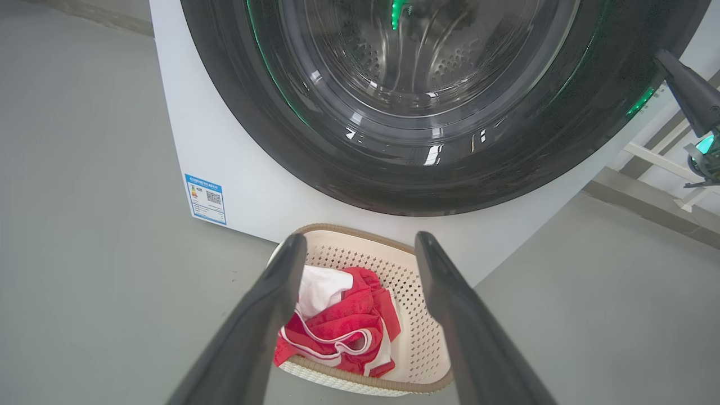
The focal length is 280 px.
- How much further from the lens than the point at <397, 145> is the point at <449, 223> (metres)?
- Around 0.080 meters.
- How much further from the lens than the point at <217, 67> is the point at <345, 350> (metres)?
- Around 0.058 meters.
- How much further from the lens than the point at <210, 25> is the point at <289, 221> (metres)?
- Around 0.239 meters.
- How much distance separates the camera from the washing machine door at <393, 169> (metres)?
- Around 0.385 meters.
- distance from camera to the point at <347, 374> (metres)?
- Around 0.330 meters.
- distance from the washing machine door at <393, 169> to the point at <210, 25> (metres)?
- Around 0.276 meters.
